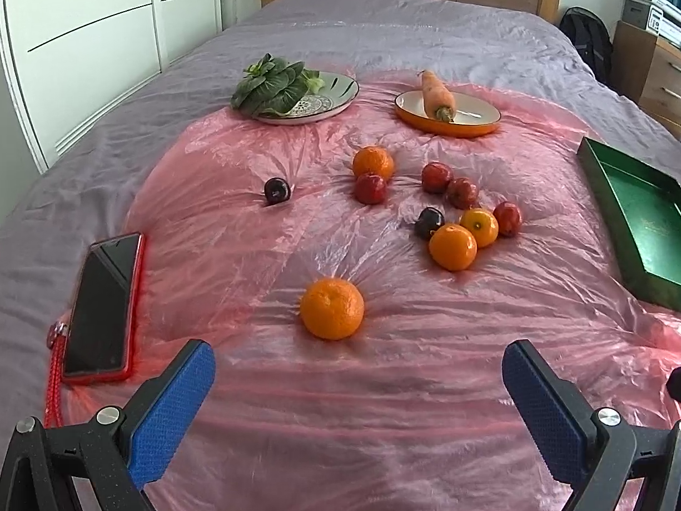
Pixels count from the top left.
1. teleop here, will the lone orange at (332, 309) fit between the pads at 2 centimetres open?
nope
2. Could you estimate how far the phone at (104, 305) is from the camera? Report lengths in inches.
9.4 inches
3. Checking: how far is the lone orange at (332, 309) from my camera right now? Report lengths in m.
0.227 metres
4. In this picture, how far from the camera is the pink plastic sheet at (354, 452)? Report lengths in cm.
17.1 centimetres
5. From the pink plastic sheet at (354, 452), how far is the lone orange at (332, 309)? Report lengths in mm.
96 millimetres
